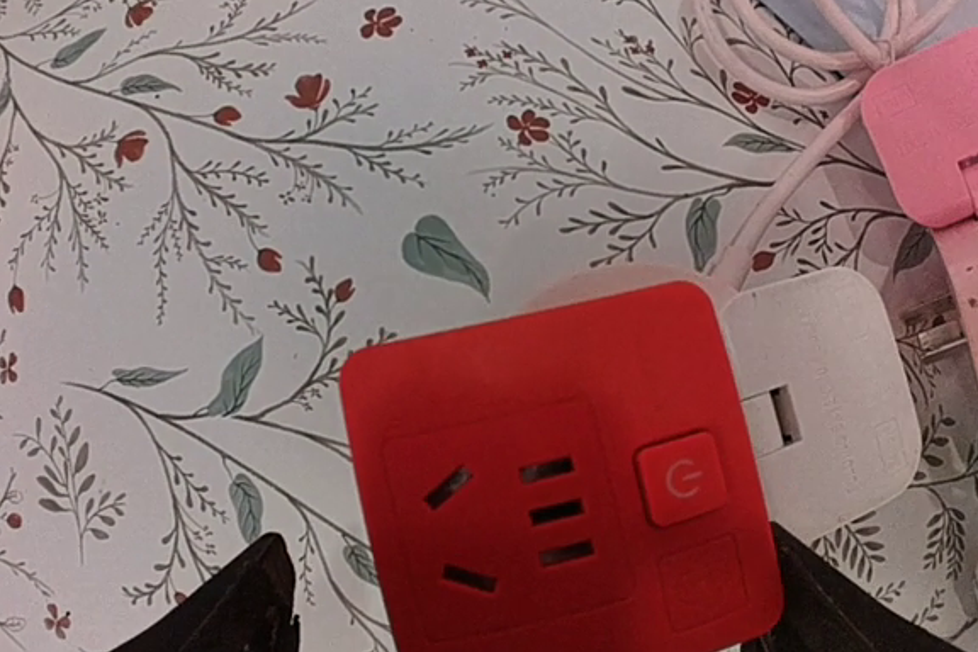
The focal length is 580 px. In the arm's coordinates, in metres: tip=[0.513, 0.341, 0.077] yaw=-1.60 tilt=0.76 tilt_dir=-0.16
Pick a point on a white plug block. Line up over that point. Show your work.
White plug block: at (812, 352)
Where the gripper would land: (518, 567)
Offset right in the picture ≈ 0.077 m
Offset up in the picture ≈ 0.040 m
Picture right, in the arm's axes = (cos(yaw), sin(yaw)) = (cos(-1.60), sin(-1.60)) = (-0.029, -1.000)
Picture up, in the arm's axes = (-sin(yaw), cos(yaw)) = (1.000, -0.029)
Move = offset right * picture right + offset up * picture up = 0.077 * (-0.029, -1.000) + 0.040 * (1.000, -0.029) = (0.038, -0.078) m
New position = tip + move = (0.513, 0.341) + (0.038, -0.078) = (0.551, 0.263) m
Distance to move = sqrt(0.038^2 + (-0.078)^2) = 0.087 m
Already lined up (within 0.02 m)? 0.087 >= 0.02, so no
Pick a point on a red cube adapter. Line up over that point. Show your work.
Red cube adapter: at (561, 488)
Where the gripper would land: (518, 567)
Offset right in the picture ≈ 0.004 m
Offset up in the picture ≈ 0.016 m
Picture right, in the arm's axes = (cos(yaw), sin(yaw)) = (cos(-1.60), sin(-1.60)) = (-0.029, -1.000)
Picture up, in the arm's axes = (-sin(yaw), cos(yaw)) = (1.000, -0.029)
Move = offset right * picture right + offset up * picture up = 0.004 * (-0.029, -1.000) + 0.016 * (1.000, -0.029) = (0.016, -0.004) m
New position = tip + move = (0.513, 0.341) + (0.016, -0.004) = (0.529, 0.337) m
Distance to move = sqrt(0.016^2 + (-0.004)^2) = 0.016 m
Already lined up (within 0.02 m)? 0.016 < 0.02, so yes
